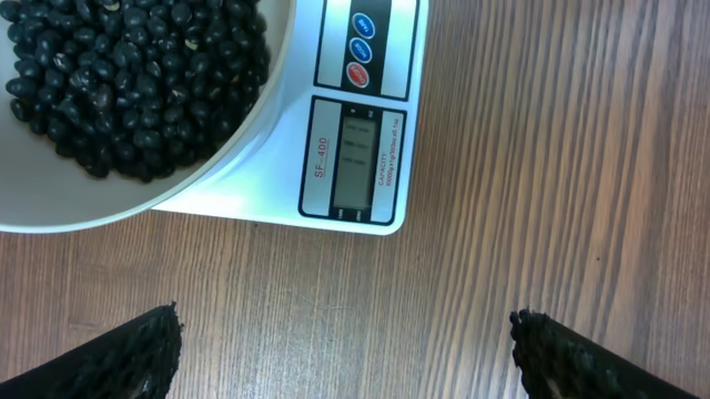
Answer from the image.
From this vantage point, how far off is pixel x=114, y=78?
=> That's 164 millimetres.
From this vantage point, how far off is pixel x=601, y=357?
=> That's 70 millimetres.
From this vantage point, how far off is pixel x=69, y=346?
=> That's 214 millimetres.
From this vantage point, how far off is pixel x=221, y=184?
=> That's 195 millimetres.
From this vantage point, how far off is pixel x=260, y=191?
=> That's 197 millimetres.
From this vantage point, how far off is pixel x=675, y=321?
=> That's 232 millimetres.
